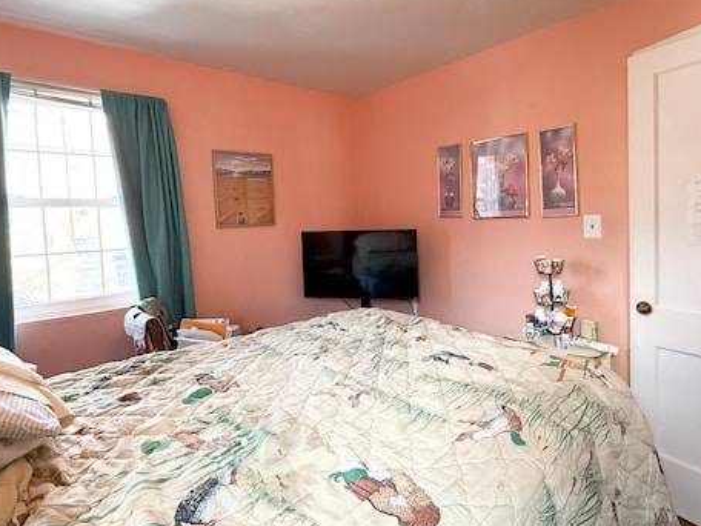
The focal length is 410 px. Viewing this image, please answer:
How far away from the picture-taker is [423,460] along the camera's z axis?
0.96m

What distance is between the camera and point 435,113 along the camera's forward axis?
291 cm

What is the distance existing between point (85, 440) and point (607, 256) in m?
2.26

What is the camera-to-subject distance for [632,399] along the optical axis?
4.20ft

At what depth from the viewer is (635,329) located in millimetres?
1874

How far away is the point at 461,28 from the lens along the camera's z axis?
2199 millimetres

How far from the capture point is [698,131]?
1526 millimetres

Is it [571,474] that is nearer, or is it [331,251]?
[571,474]

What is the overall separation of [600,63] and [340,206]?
2236 millimetres

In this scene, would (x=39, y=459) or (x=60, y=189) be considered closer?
(x=39, y=459)

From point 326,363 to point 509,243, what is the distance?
1.52 metres

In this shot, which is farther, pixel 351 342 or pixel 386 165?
pixel 386 165

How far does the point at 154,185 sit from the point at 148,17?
94cm

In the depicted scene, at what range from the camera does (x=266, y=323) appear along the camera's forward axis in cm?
328

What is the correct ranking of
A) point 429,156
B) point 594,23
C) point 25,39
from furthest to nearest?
point 429,156, point 25,39, point 594,23

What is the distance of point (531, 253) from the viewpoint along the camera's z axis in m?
2.40

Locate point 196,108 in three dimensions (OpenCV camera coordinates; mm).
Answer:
(-1033, -1066, 2871)

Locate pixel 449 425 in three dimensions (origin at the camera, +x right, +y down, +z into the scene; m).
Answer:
(0.27, 0.42, 1.09)

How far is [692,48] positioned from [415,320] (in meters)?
1.69

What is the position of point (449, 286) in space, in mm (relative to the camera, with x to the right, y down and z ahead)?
(753, 170, 2992)

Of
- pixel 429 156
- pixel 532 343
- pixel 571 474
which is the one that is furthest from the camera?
pixel 429 156

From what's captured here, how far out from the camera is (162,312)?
2626 mm

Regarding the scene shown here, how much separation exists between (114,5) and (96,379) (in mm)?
1753
